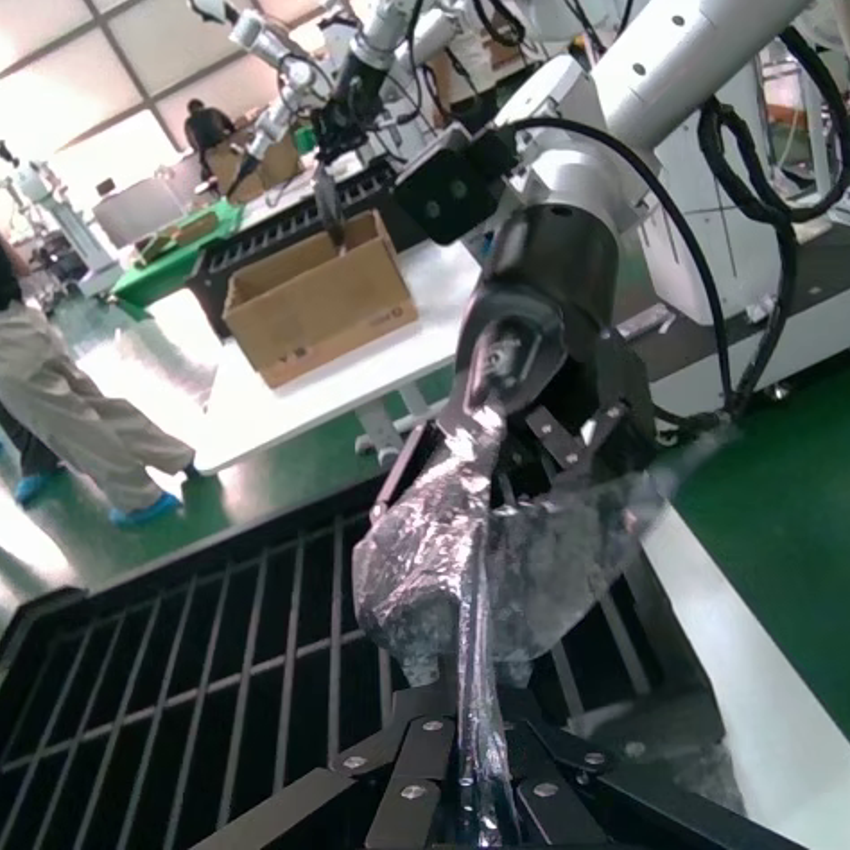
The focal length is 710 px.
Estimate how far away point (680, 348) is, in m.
1.607
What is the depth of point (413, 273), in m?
1.484
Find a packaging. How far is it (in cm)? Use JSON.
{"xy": [307, 303], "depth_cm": 121.8}
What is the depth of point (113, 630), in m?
0.670
